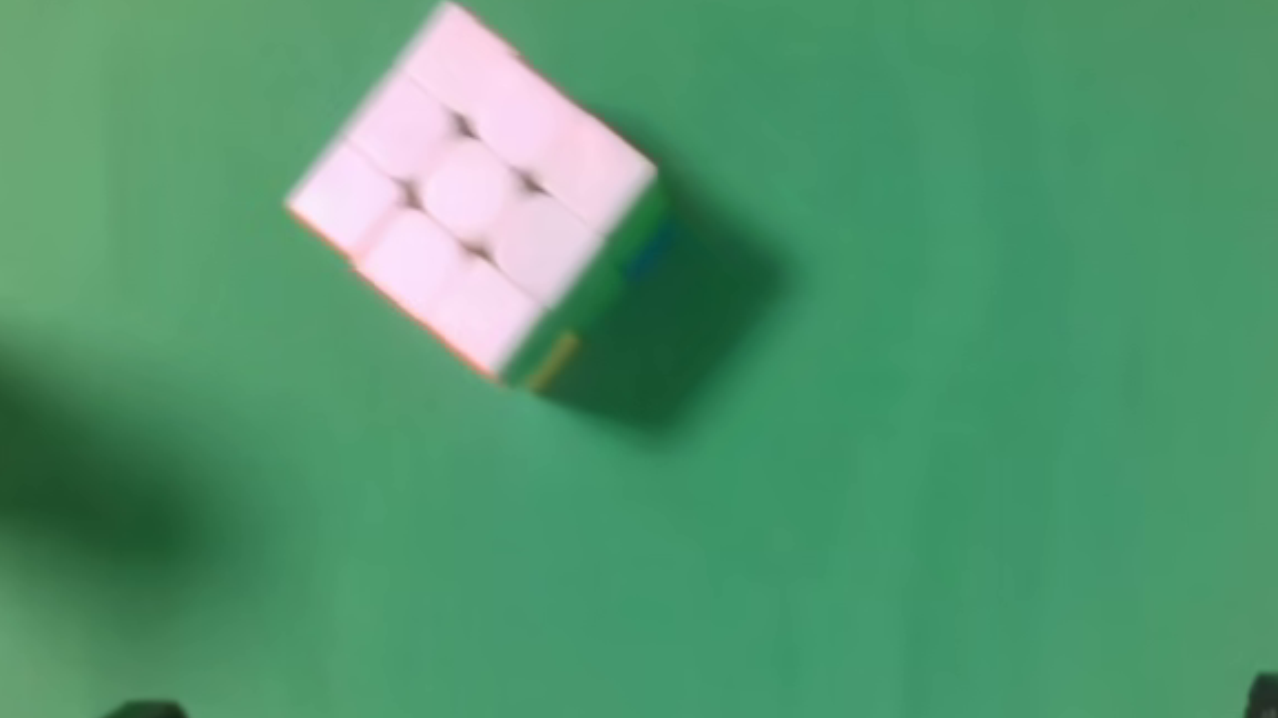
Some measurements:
1. I need the width of the cube. No need to be exact. Spell it out.
seven centimetres
2. From the camera, how far is the cube? No need to be exact. Spell it out.
twenty-nine centimetres
